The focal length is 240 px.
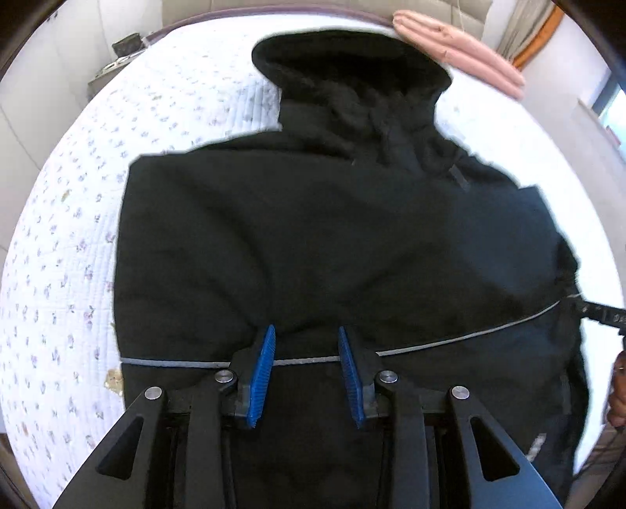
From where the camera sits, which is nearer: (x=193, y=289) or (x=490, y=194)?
(x=193, y=289)

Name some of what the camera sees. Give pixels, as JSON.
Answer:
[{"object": "bed", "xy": [71, 235]}]

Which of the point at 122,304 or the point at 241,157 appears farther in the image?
the point at 241,157

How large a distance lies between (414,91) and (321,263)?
311mm

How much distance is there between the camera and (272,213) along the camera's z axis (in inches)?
6.18

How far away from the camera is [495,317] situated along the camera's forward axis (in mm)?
173

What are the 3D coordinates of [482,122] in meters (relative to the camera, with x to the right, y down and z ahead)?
(0.391, -0.326, 0.367)

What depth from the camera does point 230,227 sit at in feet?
0.491

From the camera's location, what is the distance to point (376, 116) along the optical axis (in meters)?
0.223

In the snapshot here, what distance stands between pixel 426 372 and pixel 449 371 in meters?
0.023

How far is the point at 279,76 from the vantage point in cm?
23.0

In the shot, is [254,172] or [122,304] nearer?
[122,304]

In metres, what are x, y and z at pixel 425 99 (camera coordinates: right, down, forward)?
(0.160, -0.231, 0.246)

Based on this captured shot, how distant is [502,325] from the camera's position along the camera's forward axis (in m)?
0.172

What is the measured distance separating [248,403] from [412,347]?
13.2 centimetres

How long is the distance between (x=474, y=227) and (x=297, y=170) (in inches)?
7.12

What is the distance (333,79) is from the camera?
0.826 ft

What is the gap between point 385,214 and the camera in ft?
0.582
